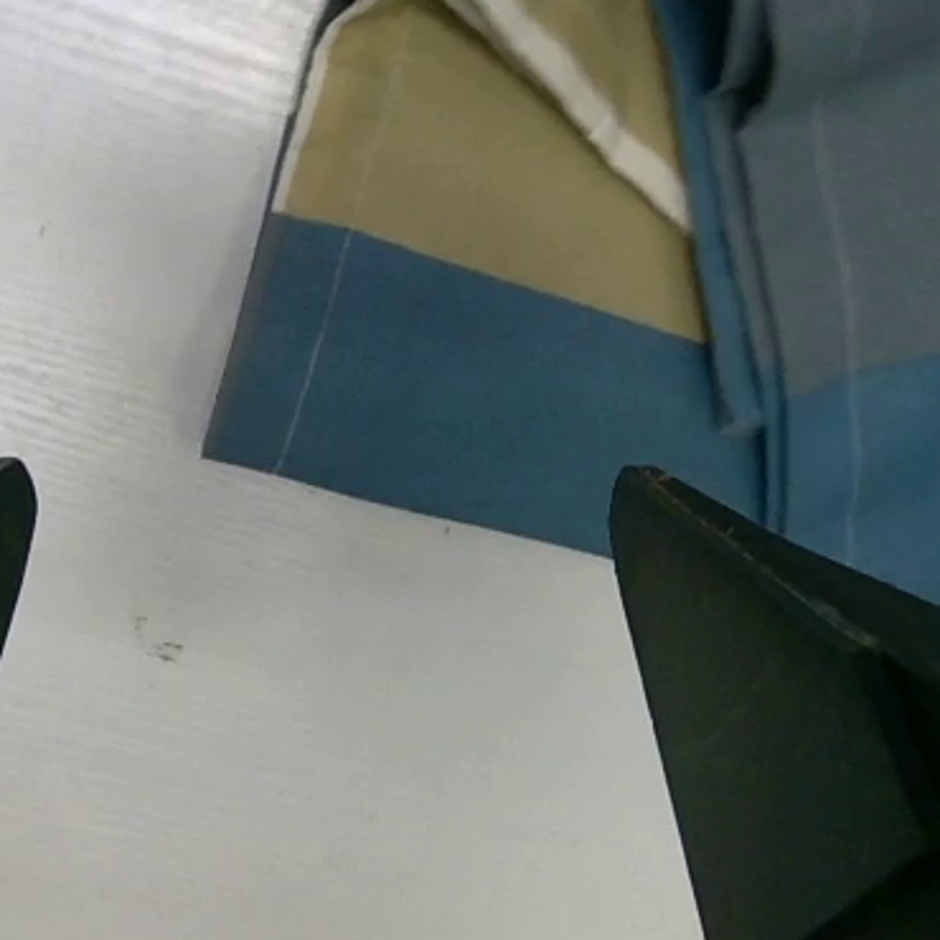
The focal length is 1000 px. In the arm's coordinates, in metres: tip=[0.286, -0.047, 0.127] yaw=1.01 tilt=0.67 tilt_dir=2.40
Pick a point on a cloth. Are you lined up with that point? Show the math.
Cloth: at (743, 161)
Where the gripper would land if lowered straight down: (279, 347)
Gap right in the picture ≈ 0.113 m
Gap up in the picture ≈ 0.046 m
Picture right, in the arm's axes = (cos(yaw), sin(yaw)) = (cos(1.01), sin(1.01)) = (0.532, 0.847)
Picture up, in the arm's axes = (-sin(yaw), cos(yaw)) = (-0.847, 0.532)
Move = gap right × picture right + gap up × picture up = 0.113 × (0.532, 0.847) + 0.046 × (-0.847, 0.532) = (0.021, 0.120) m
Target = tip + move = (0.286, -0.047) + (0.021, 0.120) = (0.307, 0.073) m
Distance to move = √(0.021² + 0.120²) = 0.122 m
Lined up (within 0.02 m)? 0.122 ≥ 0.02, so no
